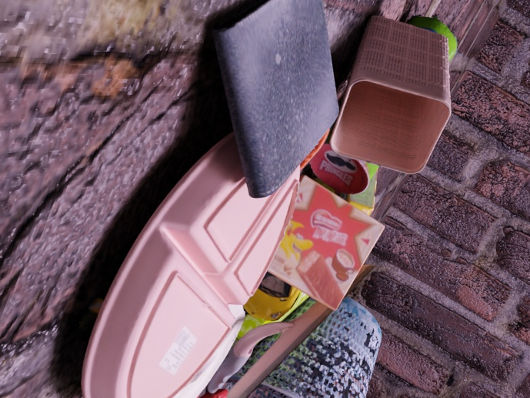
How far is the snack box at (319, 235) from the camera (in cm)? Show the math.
Endpoints: (344, 199), (292, 286)
Actual span ≈ 9.8 cm
Span in pixels = sqrt((344 - 292)^2 + (286 - 199)^2) = 101 px
Focal length ≈ 710 px
Distance = focal length * actual span / span in pixels = 710 * 9.8 / 101 = 68.9 cm
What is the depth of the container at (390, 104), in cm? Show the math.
Endpoints: (420, 28), (379, 166)
Actual span ≈ 13.2 cm
Span in pixels = sqrt((420 - 379)^2 + (166 - 28)^2) = 144 px
Distance = focal length * actual span / span in pixels = 710 * 13.2 / 144 = 65.1 cm
